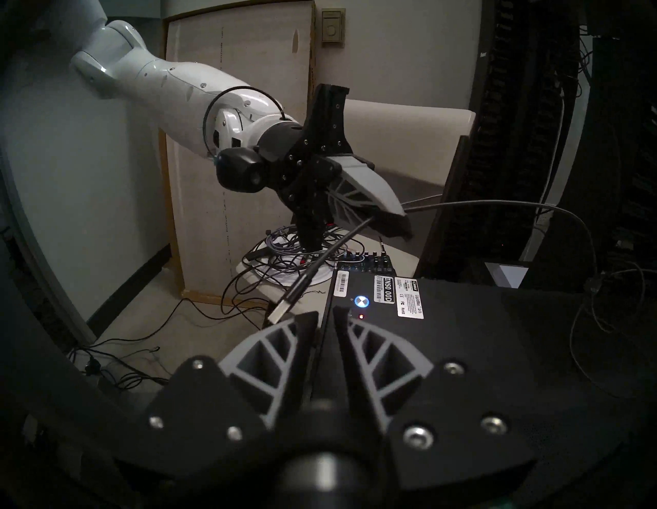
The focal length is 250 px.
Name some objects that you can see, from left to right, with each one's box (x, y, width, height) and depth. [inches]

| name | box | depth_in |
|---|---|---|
| tangled black cable | [231, 224, 134, 71] | 27.8 |
| beige light switch | [322, 8, 23, 37] | 30.4 |
| white chair | [344, 99, 131, 88] | 27.3 |

